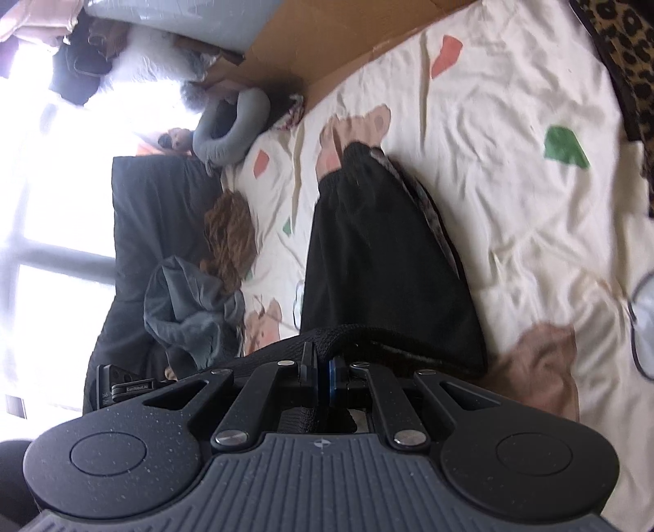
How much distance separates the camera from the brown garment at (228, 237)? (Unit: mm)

Its depth is about 784 mm.

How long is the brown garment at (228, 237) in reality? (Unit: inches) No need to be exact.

Probably 11 in.

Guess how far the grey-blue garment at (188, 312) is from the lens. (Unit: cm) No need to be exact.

81 cm or so.

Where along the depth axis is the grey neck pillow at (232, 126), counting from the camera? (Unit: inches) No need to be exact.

It's 32 in away.

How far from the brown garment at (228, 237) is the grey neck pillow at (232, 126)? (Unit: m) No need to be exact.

approx 0.36 m

